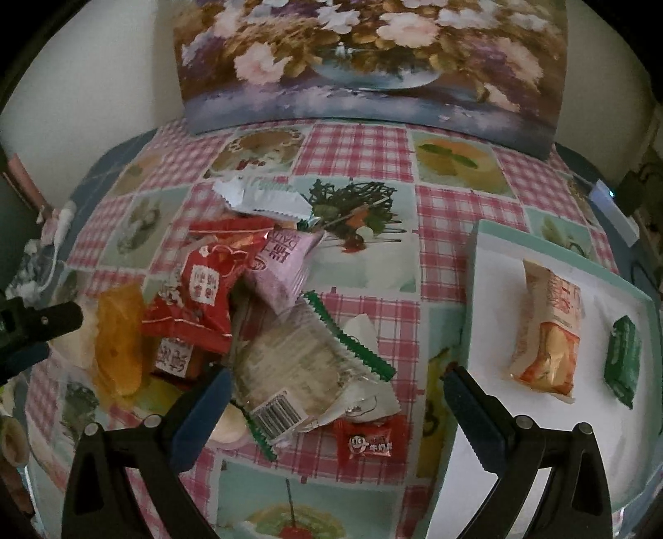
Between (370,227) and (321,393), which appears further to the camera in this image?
(370,227)

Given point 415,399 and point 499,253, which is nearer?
point 415,399

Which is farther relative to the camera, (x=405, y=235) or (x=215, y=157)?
(x=215, y=157)

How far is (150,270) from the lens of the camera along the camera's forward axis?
7.79 inches

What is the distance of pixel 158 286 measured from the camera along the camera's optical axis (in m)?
0.189

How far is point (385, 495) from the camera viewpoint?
113mm

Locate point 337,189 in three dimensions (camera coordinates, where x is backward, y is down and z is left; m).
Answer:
(-0.221, -0.094, -0.002)

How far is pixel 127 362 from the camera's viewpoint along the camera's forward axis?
136mm

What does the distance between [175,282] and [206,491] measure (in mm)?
138

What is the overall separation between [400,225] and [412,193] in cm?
4.4

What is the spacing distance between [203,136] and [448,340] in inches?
16.92

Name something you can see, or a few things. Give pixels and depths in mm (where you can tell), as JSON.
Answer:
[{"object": "clear green-edged packet", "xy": [305, 369]}, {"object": "green packet", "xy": [622, 361]}, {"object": "checked tablecloth", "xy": [361, 154], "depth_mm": 246}, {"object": "orange packet", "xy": [547, 332], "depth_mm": 113}, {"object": "tray", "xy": [485, 265], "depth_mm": 172}]

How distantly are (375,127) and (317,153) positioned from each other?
96 mm

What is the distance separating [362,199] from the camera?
213 mm

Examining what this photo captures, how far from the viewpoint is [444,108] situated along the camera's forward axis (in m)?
0.249

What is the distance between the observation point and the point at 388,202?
21.0cm

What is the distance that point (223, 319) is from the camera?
0.113 metres

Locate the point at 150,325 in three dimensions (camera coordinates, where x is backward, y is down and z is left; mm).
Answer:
(-120, 20, 108)
